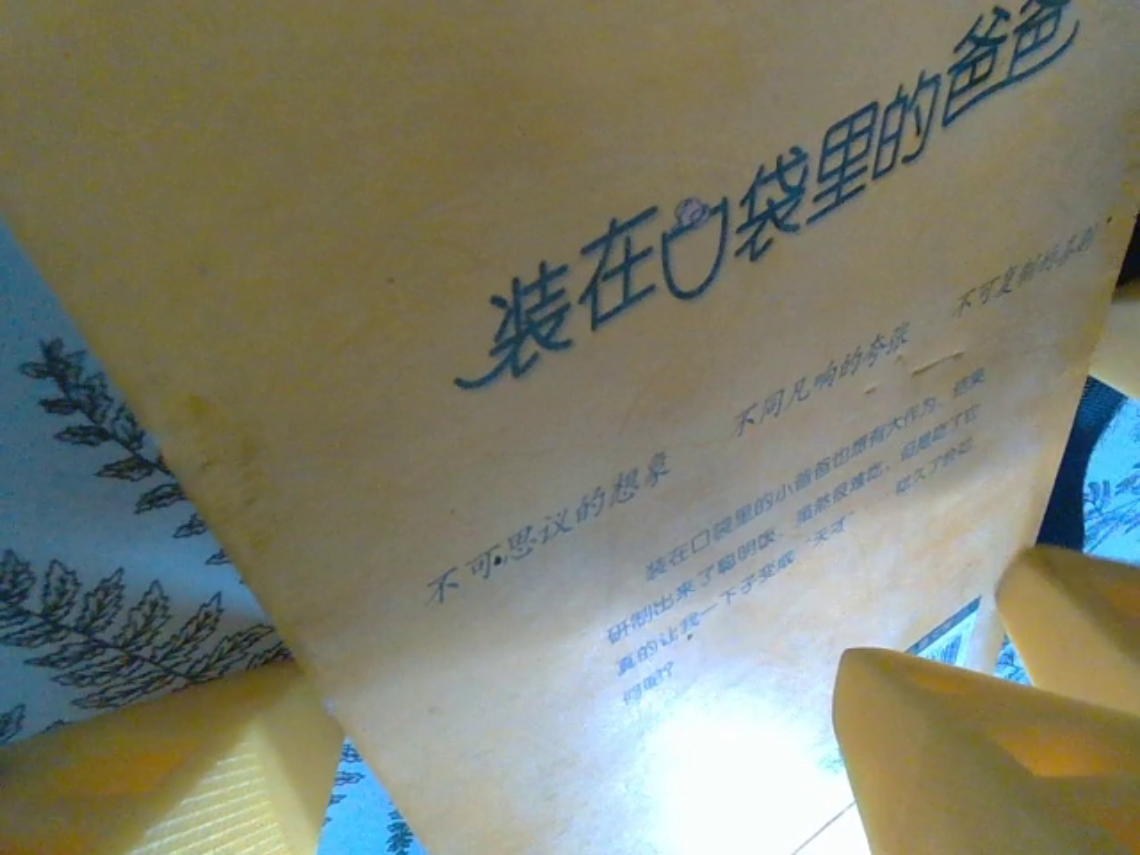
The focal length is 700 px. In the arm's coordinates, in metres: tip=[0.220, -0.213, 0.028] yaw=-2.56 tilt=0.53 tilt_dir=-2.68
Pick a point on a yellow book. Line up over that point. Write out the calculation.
Yellow book: at (535, 358)
Where the gripper would land: (586, 678)
Gap right in the picture ≈ -0.006 m
Gap up in the picture ≈ 0.049 m
Picture right, in the arm's axes = (cos(yaw), sin(yaw)) = (cos(-2.56), sin(-2.56)) = (-0.836, -0.549)
Picture up, in the arm's axes = (-sin(yaw), cos(yaw)) = (0.549, -0.836)
Move = gap right × picture right + gap up × picture up = -0.006 × (-0.836, -0.549) + 0.049 × (0.549, -0.836) = (0.032, -0.038) m
Target = tip + move = (0.220, -0.213) + (0.032, -0.038) = (0.252, -0.251) m
Distance to move = √(0.032² + (-0.038)²) = 0.050 m
Lined up before the move (within 0.02 m)? 0.050 ≥ 0.02, so no
